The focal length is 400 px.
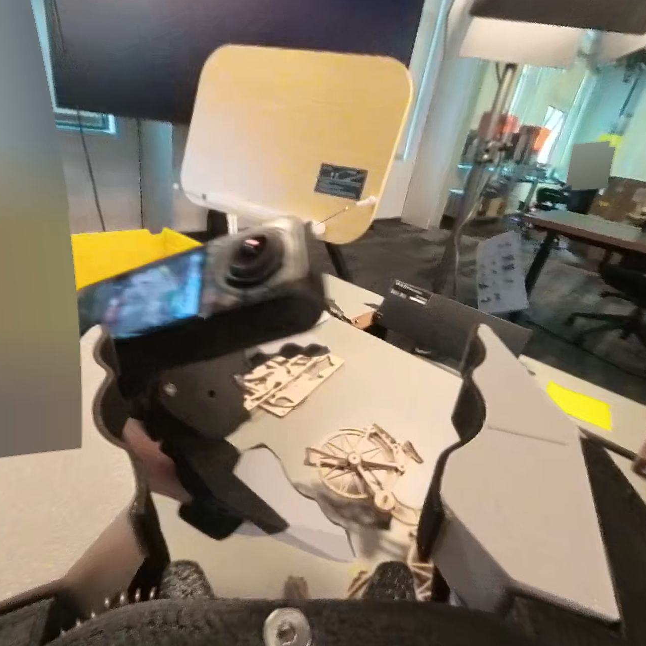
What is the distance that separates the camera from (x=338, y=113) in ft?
1.889

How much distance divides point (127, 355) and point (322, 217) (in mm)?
479

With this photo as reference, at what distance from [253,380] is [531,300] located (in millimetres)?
3456

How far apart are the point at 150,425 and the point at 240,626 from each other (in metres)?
0.129

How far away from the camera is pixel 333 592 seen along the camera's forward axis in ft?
0.904

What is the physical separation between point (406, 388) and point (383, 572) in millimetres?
499

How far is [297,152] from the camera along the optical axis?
0.598 m

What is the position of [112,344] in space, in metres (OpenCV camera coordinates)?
(-0.061, 0.006, 0.110)

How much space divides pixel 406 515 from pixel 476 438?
0.307 m

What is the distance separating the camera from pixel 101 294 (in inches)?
5.86

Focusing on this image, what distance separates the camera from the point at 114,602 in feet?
0.201

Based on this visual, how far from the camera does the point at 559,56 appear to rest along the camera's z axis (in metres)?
0.708

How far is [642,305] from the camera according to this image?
2.658 metres

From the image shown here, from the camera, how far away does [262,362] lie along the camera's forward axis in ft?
1.721

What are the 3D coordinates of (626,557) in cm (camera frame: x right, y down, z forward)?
(4.6, 3.6, 6.3)

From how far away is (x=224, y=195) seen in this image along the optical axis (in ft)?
2.088

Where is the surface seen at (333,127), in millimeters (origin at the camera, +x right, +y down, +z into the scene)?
(8, -263, 579)

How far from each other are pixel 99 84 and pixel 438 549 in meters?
1.513
